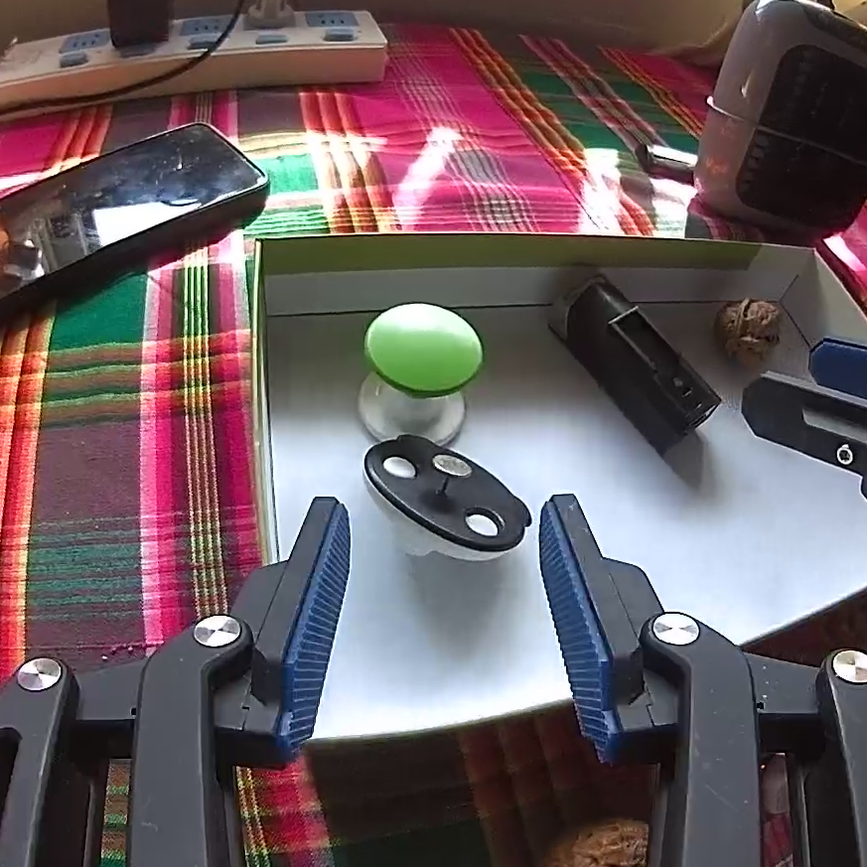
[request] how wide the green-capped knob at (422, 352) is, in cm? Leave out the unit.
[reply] 3.3
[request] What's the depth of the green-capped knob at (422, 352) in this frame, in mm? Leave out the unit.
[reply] 170
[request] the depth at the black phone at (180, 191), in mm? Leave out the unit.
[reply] 235
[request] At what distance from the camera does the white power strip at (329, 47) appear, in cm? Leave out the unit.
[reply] 32.7
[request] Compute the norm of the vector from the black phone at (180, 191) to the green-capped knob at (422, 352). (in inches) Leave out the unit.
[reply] 5.6
